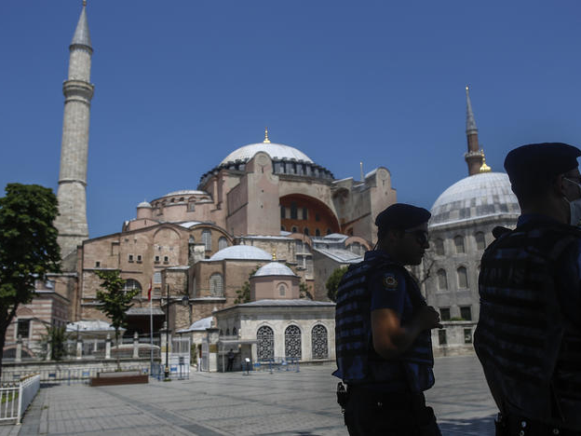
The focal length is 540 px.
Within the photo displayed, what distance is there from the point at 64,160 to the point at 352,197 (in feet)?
85.0

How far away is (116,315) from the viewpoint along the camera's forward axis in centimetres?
2910

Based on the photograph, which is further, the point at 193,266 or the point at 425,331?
the point at 193,266

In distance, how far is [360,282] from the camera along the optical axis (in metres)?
2.63

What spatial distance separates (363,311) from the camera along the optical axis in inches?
102

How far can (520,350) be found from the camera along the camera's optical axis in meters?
1.86

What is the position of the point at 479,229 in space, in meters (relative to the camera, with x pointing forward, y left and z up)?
(39.39, -13.92, -0.86)

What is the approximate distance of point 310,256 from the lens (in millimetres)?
45915

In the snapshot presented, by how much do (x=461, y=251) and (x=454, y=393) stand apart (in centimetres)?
3121

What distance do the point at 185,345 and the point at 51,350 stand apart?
6.51m

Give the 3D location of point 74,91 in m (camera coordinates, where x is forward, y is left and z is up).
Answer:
(43.21, 17.22, 10.04)

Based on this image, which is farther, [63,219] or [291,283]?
[63,219]

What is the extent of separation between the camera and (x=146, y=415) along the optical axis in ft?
31.1

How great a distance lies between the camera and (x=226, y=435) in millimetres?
6831

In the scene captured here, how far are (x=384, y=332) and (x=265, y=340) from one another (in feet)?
80.2

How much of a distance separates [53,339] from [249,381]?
13.1m

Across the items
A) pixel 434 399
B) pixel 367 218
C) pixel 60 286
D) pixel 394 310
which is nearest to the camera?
pixel 394 310

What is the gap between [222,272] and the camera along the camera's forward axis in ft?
125

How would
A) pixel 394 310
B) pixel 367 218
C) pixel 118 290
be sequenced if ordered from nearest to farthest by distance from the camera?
pixel 394 310, pixel 118 290, pixel 367 218

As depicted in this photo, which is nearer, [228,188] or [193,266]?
[193,266]

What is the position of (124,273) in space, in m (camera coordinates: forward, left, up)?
(41.41, 12.69, -4.23)

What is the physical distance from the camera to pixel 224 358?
84.4ft

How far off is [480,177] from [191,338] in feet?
86.4
